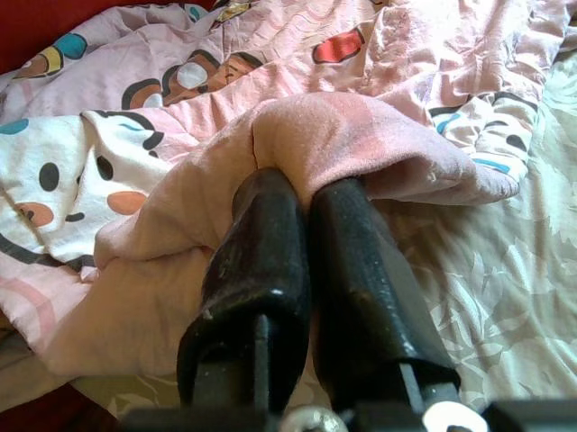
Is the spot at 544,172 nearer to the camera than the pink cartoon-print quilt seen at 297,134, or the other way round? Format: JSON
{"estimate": "pink cartoon-print quilt seen at 297,134"}
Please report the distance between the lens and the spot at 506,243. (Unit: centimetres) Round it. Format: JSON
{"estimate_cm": 33}
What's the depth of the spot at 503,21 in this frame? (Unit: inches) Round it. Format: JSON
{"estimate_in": 16}
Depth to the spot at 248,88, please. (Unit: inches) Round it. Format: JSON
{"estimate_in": 16}
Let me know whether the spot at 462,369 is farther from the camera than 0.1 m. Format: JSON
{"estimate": true}
